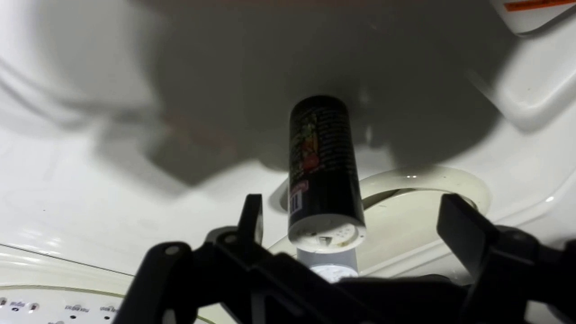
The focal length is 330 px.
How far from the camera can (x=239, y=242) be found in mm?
112

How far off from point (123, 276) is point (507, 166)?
447 mm

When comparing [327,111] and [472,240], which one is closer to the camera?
[472,240]

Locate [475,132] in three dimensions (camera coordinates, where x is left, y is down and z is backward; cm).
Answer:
(-13.9, -2.4, -24.7)

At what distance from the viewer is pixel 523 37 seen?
0.193 meters

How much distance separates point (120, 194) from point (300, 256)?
0.187 metres

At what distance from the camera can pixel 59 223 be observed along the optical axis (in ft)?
1.104

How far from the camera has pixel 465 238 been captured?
136 mm

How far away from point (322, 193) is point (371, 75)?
9.0 cm

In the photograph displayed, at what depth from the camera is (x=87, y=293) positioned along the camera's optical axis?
1.318 ft

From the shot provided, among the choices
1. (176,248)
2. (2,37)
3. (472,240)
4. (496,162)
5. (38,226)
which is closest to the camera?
(176,248)

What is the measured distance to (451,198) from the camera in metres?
0.149

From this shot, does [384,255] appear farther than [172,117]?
Yes

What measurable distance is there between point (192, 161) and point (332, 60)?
0.140 metres

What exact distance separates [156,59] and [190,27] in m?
0.032

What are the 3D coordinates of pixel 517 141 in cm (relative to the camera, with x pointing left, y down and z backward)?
(-17.5, -1.8, -25.4)

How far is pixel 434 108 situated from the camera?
0.755 ft

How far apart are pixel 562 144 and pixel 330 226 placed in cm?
21.5

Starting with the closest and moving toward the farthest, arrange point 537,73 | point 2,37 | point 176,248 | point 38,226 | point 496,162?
1. point 176,248
2. point 2,37
3. point 537,73
4. point 496,162
5. point 38,226

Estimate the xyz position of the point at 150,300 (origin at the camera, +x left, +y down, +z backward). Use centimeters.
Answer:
(3.6, 3.5, -8.5)

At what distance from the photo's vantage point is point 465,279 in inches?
17.86

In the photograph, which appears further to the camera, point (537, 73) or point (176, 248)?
point (537, 73)

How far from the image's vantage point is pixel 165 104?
22.6 centimetres
